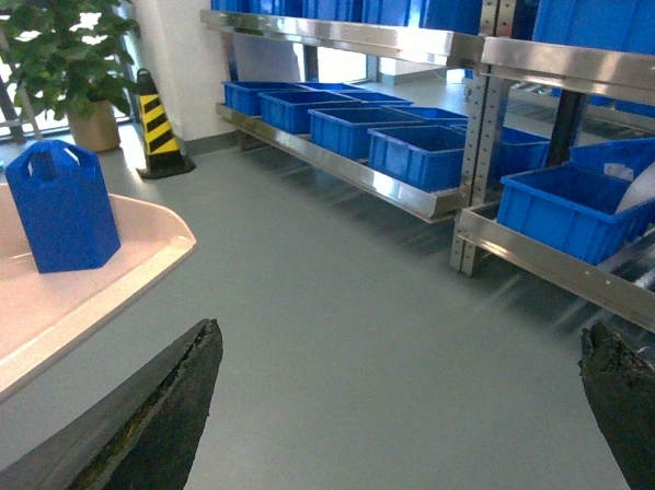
How far the fingers are from the tray at pixel <67, 282>, in inches? Format: JSON
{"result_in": 10.9}
